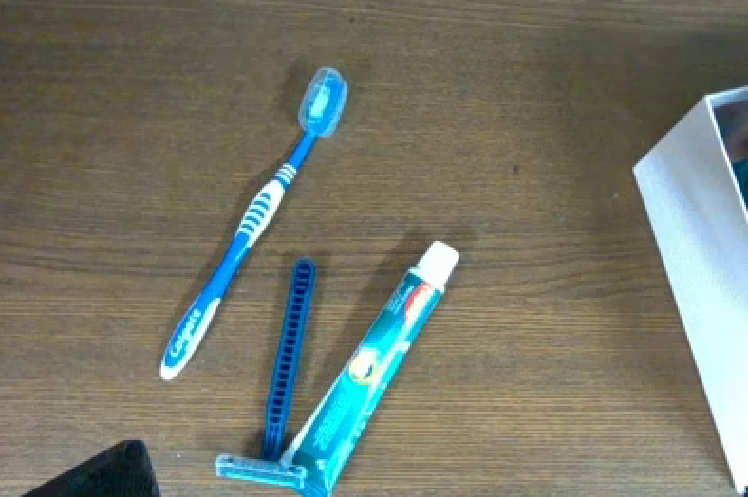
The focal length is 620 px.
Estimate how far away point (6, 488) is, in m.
0.301
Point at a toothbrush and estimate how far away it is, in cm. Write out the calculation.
Location: (327, 93)
Endpoints: (173, 377), (340, 74)
Apparent size = √((340 − 173)² + (377 − 74)²) = 346 px
Physical size ≈ 18.3 cm
Distance = focal length × physical size / apparent size = 620 × 18.3 / 346 = 32.8 cm
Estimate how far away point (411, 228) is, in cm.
34.8
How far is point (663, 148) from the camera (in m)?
0.329
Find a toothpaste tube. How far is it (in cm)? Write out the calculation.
Location: (321, 448)
Endpoints: (298, 490), (437, 241)
Apparent size = √((437 − 298)² + (490 − 241)²) = 285 px
Physical size ≈ 14.2 cm
Distance = focal length × physical size / apparent size = 620 × 14.2 / 285 = 30.9 cm
